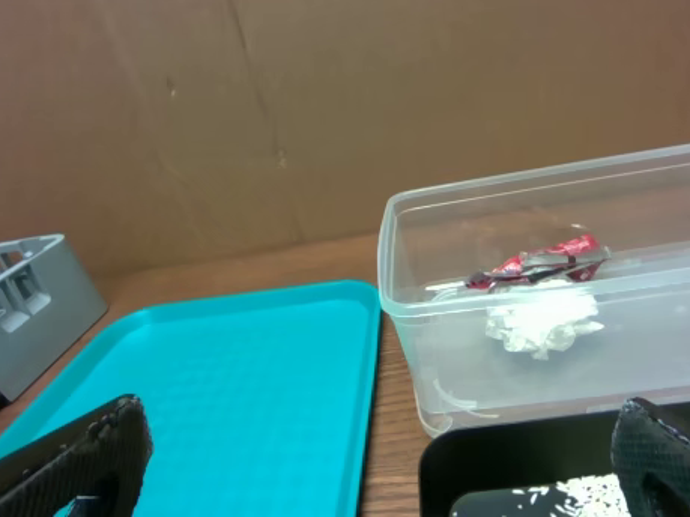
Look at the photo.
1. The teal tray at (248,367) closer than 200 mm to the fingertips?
no
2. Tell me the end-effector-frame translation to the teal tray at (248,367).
left 117 mm, down 207 mm, forward 274 mm
